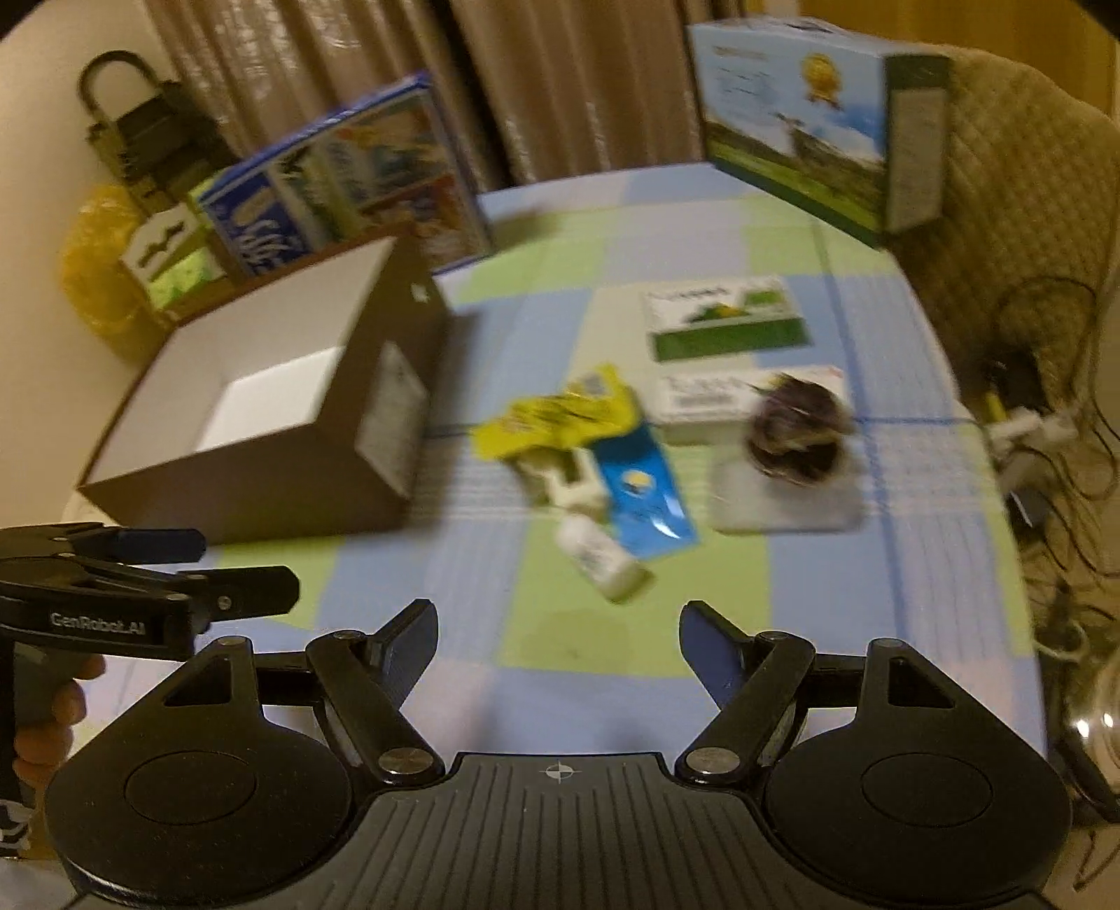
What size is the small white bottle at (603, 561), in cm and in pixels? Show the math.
Actual size ≈ 5.8 cm
Edges: (560, 521), (634, 590)
Size in pixels = √((634 − 560)² + (590 − 521)²) = 101 px
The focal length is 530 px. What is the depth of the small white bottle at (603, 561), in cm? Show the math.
Depth = focal length × actual size ÷ size in pixels = 530 × 5.8 ÷ 101 = 30.4 cm
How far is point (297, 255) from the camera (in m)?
0.51
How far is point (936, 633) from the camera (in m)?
0.22
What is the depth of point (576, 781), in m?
0.05
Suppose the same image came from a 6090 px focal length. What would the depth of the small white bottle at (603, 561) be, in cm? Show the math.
Depth = focal length × actual size ÷ size in pixels = 6090 × 5.8 ÷ 101 = 349.7 cm
